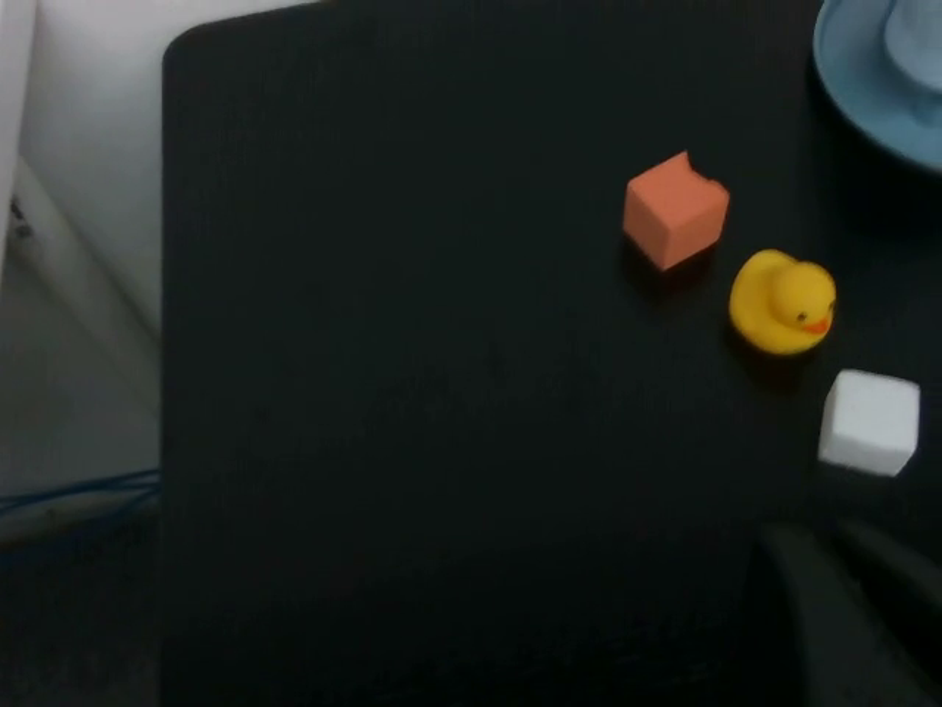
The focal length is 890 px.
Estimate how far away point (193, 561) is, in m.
0.420
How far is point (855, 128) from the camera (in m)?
0.521
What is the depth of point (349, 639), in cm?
39.4
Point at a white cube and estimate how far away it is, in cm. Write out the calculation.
Position in the image: (869, 421)
Edge pixels: (862, 471), (880, 375)
Apparent size = sqrt((880 - 862)**2 + (471 - 375)**2) = 98 px
Actual size ~ 4.5 cm
Depth = focal length * actual size / apparent size = 890 * 4.5 / 98 = 40.9 cm
